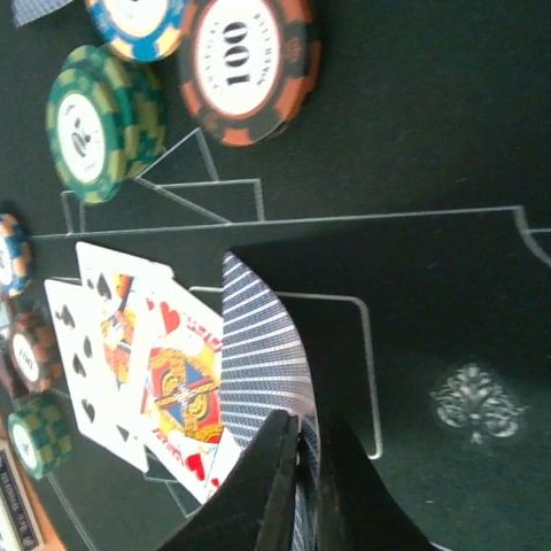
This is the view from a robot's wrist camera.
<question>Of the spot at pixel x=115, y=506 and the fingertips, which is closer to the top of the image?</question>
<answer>The fingertips</answer>
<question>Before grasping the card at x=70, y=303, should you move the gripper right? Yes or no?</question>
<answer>No</answer>
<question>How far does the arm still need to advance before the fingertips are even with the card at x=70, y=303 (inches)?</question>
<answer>4.2 in</answer>
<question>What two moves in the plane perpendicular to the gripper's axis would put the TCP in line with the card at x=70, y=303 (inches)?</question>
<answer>Left by 4.4 in, down by 1.2 in</answer>
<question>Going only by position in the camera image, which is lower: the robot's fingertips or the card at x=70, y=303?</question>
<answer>The robot's fingertips</answer>
